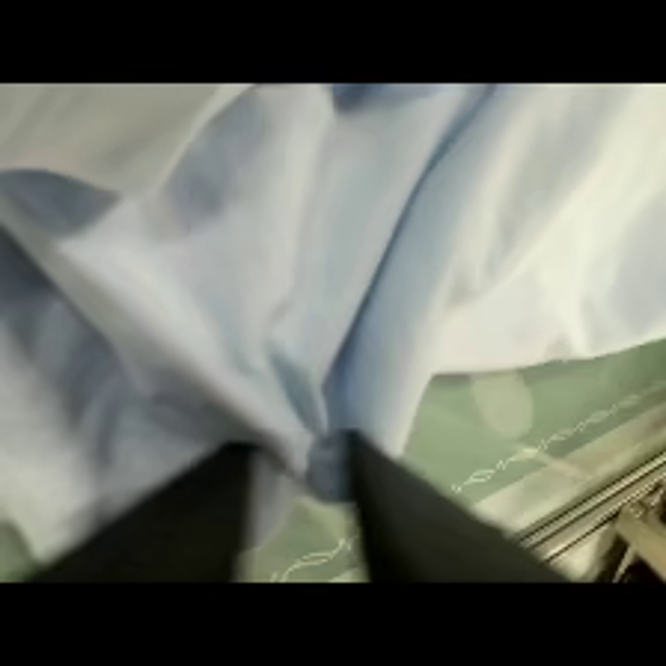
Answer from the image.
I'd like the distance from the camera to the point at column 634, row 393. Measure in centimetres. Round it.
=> The point at column 634, row 393 sits about 43cm away.
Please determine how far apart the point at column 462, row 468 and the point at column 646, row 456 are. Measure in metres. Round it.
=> I get 0.24m.
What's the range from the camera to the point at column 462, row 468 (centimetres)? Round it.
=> Roughly 34cm.
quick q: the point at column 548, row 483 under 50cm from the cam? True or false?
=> True.
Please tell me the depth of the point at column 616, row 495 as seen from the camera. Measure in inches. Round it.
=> Depth: 20in.
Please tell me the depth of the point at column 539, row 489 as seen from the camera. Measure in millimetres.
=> The point at column 539, row 489 sits about 413mm away.
